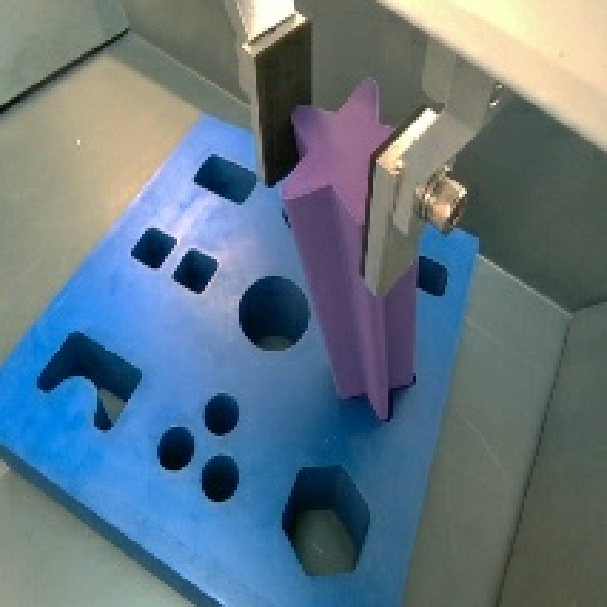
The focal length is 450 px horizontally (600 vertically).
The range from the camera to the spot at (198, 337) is 26 cm.
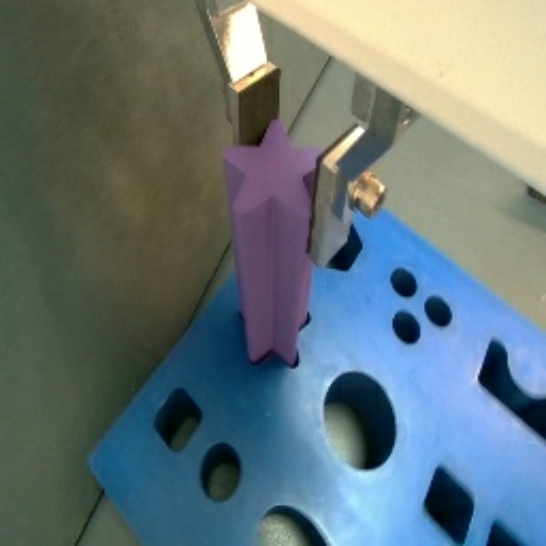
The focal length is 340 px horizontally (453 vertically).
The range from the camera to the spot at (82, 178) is 21 cm.
